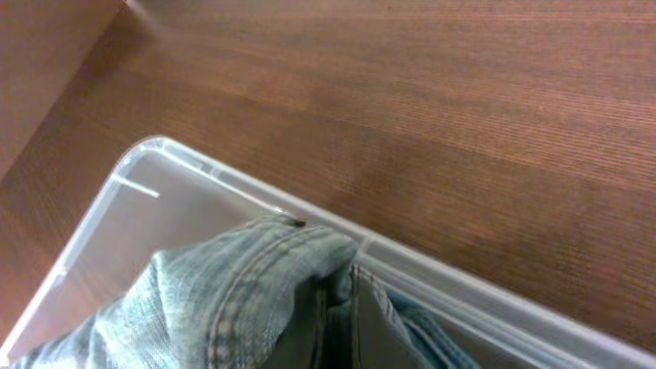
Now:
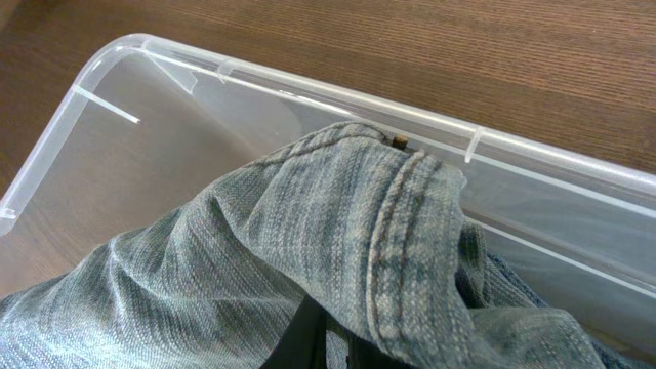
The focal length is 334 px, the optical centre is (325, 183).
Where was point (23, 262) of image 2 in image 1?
[62, 299]
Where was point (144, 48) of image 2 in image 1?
[162, 150]
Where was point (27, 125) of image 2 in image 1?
[74, 178]
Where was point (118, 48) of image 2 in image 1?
[143, 148]
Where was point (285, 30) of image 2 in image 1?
[287, 101]
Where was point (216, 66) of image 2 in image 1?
[210, 168]
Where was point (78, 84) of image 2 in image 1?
[116, 173]
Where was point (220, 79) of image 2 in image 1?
[211, 179]
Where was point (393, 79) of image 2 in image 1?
[374, 146]
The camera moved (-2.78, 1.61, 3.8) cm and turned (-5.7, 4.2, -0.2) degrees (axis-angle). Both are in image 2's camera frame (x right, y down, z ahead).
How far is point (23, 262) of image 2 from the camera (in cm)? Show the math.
In image 1: (62, 299)
Lens distortion: small
Corrected for the turn = (62, 299) rotated by (5.7, -4.2, 0.2) degrees = (28, 268)
Disparity in y = 268 - 262 = 6 px, too small to triangulate
Estimated depth ≈ 32.8 cm
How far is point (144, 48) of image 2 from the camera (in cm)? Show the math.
In image 1: (162, 150)
Lens distortion: small
Corrected for the turn = (162, 150) rotated by (5.7, -4.2, 0.2) degrees = (128, 113)
Disparity in y = 113 - 48 = 65 px
Pixels from centre = 113 - 183 = -70 px
Depth = (focal length · move down - pixels from centre · move ahead) / disparity = (334 · 1.61 - (-70) · 3.8) / 65 = (537.74 - (-266)) / 65 = 803.74 / 65 = 12.4 cm
